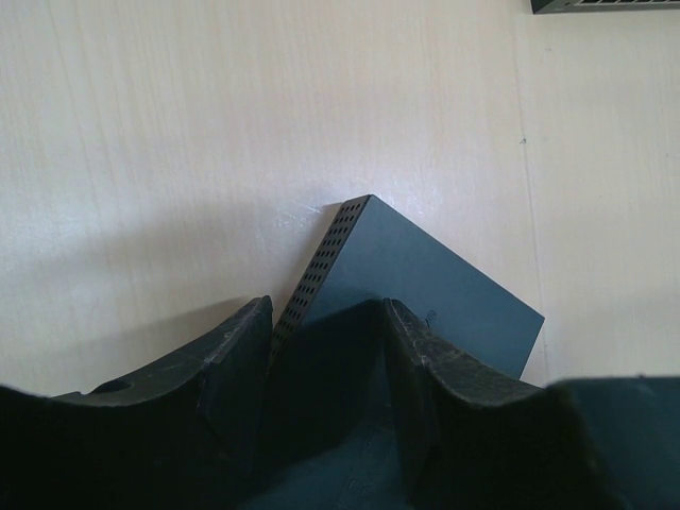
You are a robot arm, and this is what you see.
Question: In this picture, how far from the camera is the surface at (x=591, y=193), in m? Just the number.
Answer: 0.223

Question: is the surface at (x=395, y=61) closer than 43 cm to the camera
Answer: Yes.

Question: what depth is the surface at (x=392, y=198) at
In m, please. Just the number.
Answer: 0.177

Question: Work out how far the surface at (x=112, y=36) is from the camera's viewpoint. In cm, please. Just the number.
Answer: 13.5

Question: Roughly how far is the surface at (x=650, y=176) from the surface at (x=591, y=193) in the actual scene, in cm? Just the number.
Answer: 5.2

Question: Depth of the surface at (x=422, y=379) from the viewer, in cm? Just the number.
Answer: 7.9

